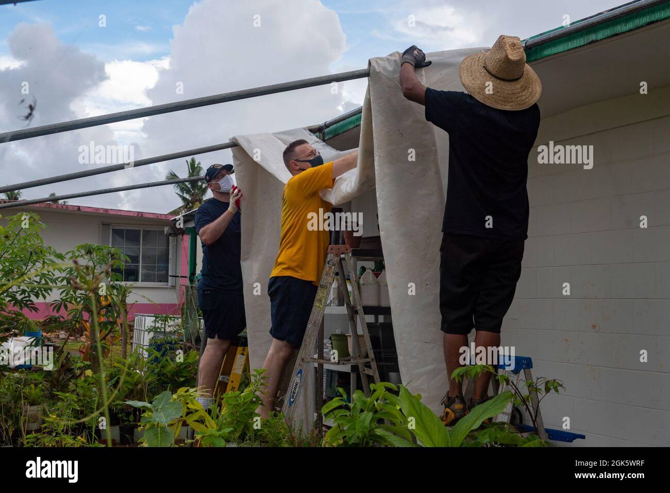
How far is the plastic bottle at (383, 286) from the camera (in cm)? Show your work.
Endpoints: (383, 269), (387, 306)
Real span ≈ 25.9 cm
Span in the image = √((387 - 383)² + (306 - 269)²) = 37 px
Focal length ≈ 620 px
Distance = focal length × real span / span in the image = 620 × 25.9 / 37 = 434.0 cm
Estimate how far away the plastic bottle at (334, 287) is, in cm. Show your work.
Endpoints: (335, 272), (334, 306)
Real span ≈ 32.9 cm
Span in the image = √((335 - 334)² + (306 - 272)²) = 34 px
Distance = focal length × real span / span in the image = 620 × 32.9 / 34 = 599.9 cm
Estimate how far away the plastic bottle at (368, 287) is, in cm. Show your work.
Endpoints: (368, 269), (370, 306)
Real span ≈ 25.9 cm
Span in the image = √((370 - 368)² + (306 - 269)²) = 37 px
Distance = focal length × real span / span in the image = 620 × 25.9 / 37 = 434.0 cm
